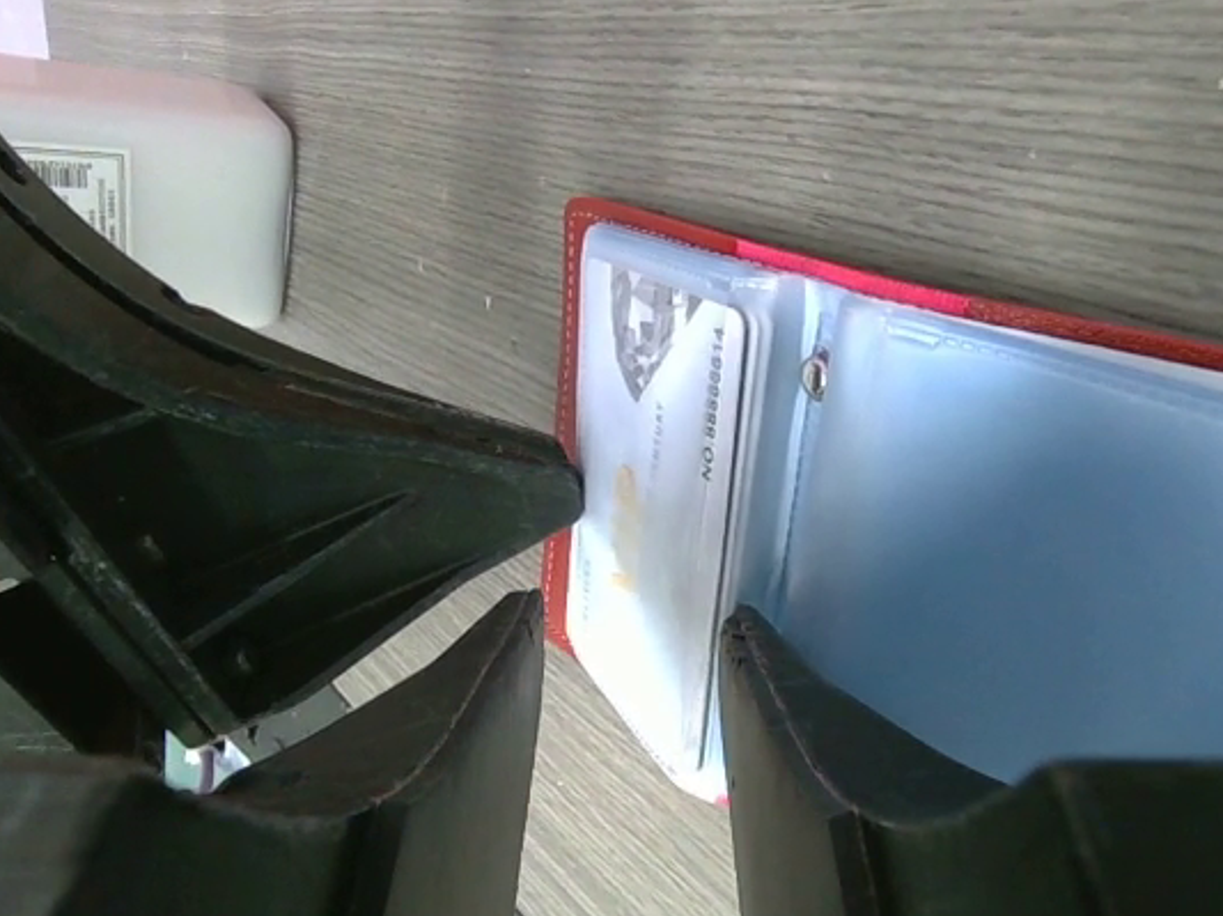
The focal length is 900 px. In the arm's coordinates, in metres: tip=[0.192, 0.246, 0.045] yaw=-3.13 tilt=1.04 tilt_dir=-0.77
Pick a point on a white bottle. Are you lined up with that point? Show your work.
White bottle: pixel (173, 164)
Spot straight below the gripper: (692, 599)
Error right in the image ≈ -0.200 m
Error up in the image ≈ 0.092 m
Image right, in the arm's axes = (cos(yaw), sin(yaw)) = (cos(-3.13), sin(-3.13)) = (-1.000, -0.012)
Image up, in the arm's axes = (-sin(yaw), cos(yaw)) = (0.012, -1.000)
Move = error right · image right + error up · image up = -0.200 · (-1.000, -0.012) + 0.092 · (0.012, -1.000) = (0.201, -0.090) m
New position = tip + move = (0.192, 0.246) + (0.201, -0.090) = (0.393, 0.156) m
Length of the move = √(0.201² + (-0.090)²) = 0.220 m
Lined up (within 0.02 m)? 0.220 ≥ 0.02, so no
